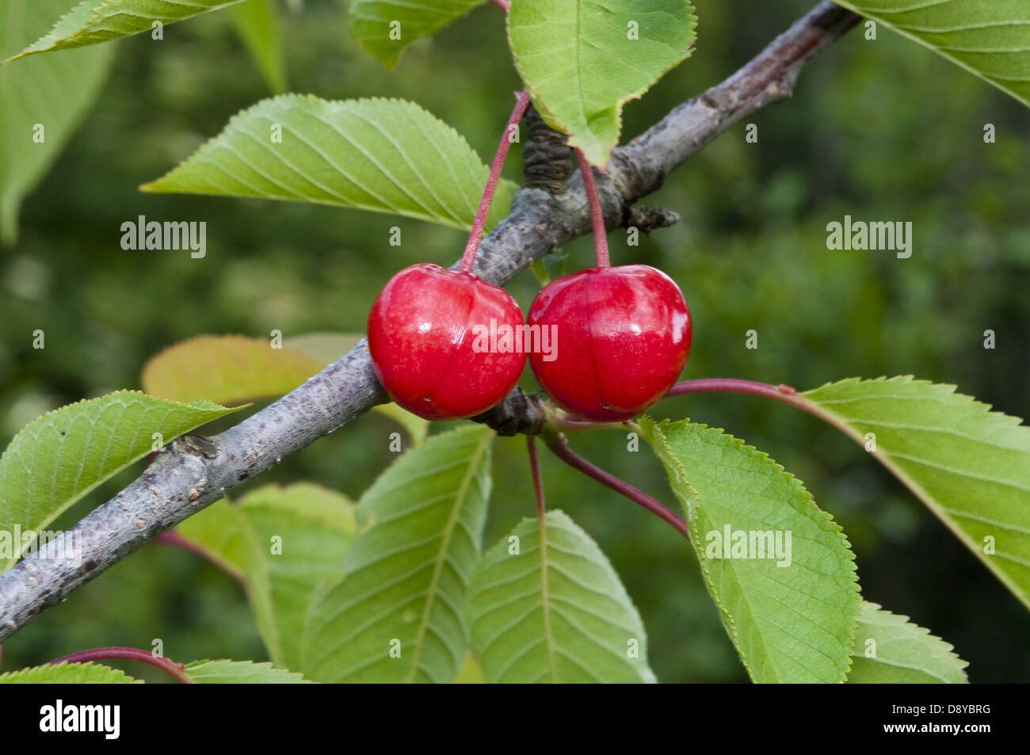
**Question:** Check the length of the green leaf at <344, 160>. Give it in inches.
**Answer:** Looks like 2.1 inches.

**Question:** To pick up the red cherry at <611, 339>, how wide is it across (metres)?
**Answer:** Best guess: 0.020 metres.

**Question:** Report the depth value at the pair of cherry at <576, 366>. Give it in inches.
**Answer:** 6.8 inches, roughly.

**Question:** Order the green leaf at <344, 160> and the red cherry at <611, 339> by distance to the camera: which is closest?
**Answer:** That's the red cherry.

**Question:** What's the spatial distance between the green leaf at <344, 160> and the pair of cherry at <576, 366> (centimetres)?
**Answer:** My estimate is 5.2 centimetres.

